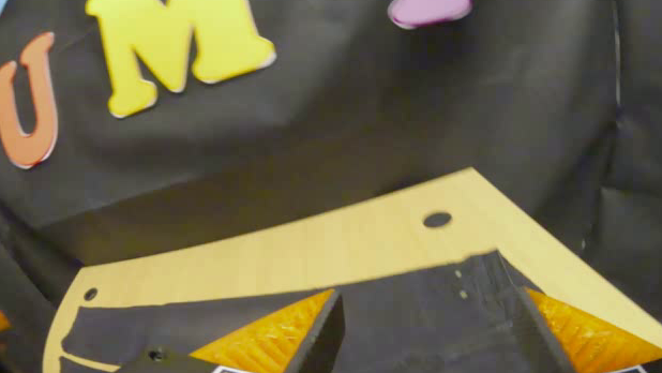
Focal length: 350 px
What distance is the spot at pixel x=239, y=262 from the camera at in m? about 0.643 meters
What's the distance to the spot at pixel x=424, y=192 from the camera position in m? about 0.677 meters
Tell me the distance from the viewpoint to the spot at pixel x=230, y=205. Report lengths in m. about 0.677 meters
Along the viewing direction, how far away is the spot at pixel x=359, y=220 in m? about 0.658 meters
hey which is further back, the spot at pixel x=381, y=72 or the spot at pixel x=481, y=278 the spot at pixel x=381, y=72
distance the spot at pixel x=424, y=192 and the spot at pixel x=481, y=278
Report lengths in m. about 0.294 meters
